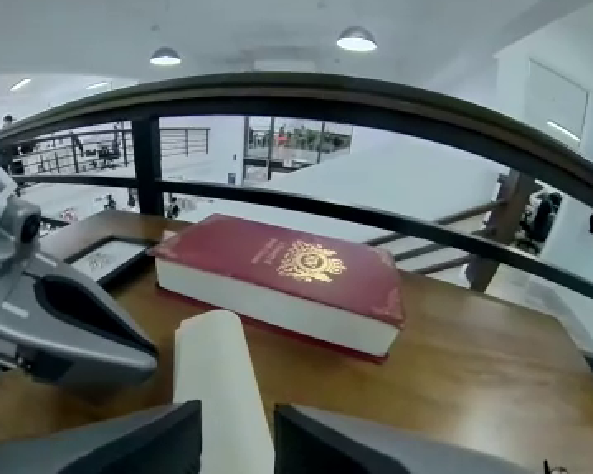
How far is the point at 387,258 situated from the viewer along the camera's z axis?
0.33 metres

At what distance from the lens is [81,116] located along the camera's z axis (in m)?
0.52

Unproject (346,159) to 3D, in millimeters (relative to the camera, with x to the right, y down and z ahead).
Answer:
(385, -594, 1969)

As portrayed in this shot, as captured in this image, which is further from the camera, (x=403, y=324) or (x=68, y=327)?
(x=403, y=324)

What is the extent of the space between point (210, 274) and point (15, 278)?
175mm

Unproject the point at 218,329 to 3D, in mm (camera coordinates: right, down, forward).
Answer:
(-62, 76, 188)

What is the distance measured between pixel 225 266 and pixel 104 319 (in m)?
0.13

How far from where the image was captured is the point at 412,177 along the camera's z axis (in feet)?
6.16

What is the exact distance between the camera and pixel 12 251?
8.0 centimetres

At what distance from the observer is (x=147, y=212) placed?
0.59 metres

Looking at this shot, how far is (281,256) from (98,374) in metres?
0.22

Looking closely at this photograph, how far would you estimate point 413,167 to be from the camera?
1857 mm

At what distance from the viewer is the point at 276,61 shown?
4.69 meters

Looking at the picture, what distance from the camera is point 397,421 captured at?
0.17m

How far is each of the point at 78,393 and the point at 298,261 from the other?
10.09 inches

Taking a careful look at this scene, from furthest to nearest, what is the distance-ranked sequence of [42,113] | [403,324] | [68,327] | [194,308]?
1. [42,113]
2. [194,308]
3. [403,324]
4. [68,327]

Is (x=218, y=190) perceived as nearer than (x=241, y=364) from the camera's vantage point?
No

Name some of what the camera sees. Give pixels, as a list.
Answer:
- case (222, 407)
